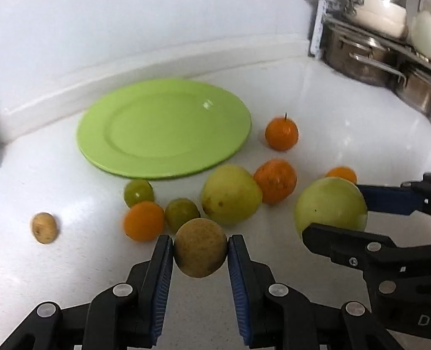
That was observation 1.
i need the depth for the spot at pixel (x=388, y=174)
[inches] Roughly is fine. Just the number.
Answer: 11
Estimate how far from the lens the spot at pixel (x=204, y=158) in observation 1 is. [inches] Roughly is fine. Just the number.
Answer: 10
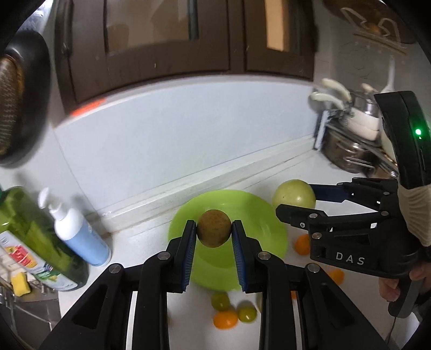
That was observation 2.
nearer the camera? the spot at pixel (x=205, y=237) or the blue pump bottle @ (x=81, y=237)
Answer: spot at pixel (x=205, y=237)
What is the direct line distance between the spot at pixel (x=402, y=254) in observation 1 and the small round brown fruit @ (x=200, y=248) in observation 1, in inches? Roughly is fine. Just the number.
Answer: 4
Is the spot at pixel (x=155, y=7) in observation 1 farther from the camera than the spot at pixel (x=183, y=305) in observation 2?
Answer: Yep.
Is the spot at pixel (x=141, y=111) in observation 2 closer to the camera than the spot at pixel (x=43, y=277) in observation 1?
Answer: Nope.
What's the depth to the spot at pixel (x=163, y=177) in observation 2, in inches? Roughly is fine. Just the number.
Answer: 13
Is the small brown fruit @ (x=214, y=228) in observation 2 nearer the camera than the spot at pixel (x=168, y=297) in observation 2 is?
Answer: Yep.
